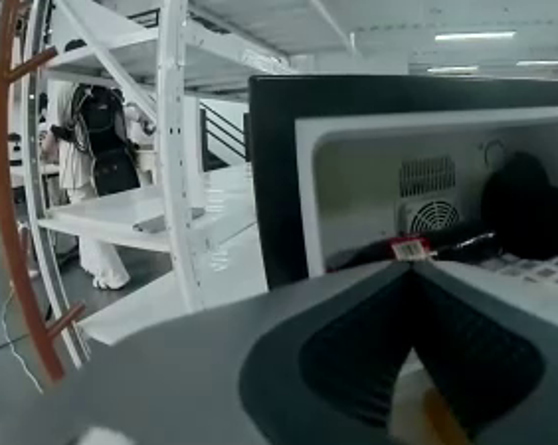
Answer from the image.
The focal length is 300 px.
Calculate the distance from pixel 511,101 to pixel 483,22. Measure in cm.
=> It's about 460.6 cm.
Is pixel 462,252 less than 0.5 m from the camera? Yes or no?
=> Yes
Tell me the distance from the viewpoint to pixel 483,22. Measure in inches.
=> Its depth is about 112.0 in.
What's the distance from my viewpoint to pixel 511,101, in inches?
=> 5.6 in from the camera.
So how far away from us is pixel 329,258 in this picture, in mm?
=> About 364 mm.
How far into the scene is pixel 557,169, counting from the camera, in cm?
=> Its depth is about 29.2 cm.
